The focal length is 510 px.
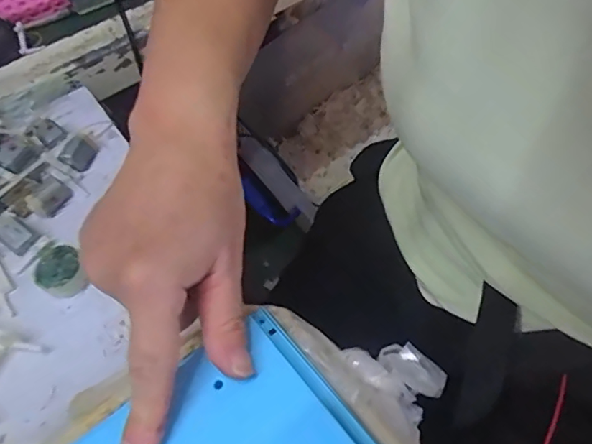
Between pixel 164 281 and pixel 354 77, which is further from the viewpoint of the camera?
pixel 354 77

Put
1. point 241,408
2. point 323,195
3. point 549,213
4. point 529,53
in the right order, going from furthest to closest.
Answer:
point 323,195 > point 241,408 > point 549,213 > point 529,53

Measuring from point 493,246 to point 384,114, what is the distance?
0.80 metres

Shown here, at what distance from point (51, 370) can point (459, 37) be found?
29.7 centimetres

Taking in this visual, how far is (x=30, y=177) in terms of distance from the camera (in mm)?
391

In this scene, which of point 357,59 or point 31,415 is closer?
point 31,415

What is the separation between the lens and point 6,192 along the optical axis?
0.38 m

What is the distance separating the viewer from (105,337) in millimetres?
331

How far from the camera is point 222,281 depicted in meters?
0.24

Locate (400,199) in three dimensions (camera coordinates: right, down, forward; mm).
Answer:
(84, -18, 411)

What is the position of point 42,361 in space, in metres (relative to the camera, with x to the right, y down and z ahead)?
(-0.157, 0.087, 0.326)

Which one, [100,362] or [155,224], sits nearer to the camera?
[155,224]

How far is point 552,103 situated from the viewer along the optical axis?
18.9 centimetres

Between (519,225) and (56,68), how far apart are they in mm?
415

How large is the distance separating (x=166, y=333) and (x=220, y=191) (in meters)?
0.07

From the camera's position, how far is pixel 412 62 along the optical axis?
24.0cm

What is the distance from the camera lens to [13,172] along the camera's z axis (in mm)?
400

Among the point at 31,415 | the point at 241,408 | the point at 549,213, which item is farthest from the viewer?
the point at 31,415

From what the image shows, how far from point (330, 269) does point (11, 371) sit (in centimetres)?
28.7

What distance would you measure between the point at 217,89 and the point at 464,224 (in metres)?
0.17

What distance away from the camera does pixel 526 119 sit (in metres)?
0.20

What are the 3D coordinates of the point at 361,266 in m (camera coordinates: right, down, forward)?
(0.066, 0.045, 0.518)

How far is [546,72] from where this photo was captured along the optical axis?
0.19 m
